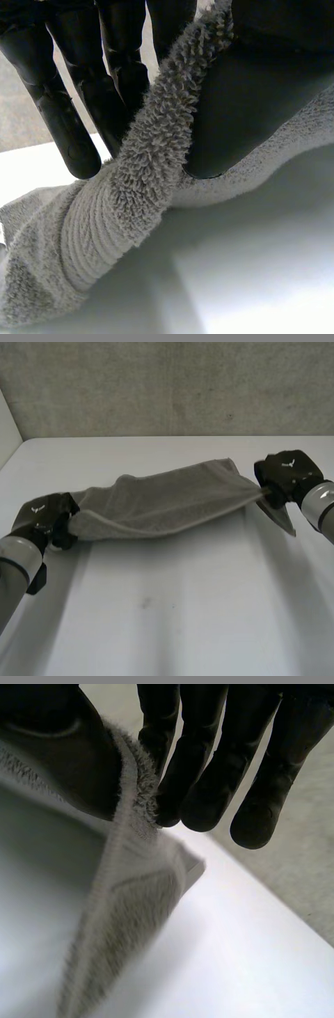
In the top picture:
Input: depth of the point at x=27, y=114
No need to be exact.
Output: Roughly 25 inches
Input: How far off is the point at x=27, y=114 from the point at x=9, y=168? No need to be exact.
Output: Roughly 7 inches
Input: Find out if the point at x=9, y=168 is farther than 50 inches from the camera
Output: No
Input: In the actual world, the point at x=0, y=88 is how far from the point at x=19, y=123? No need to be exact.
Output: Roughly 3 inches
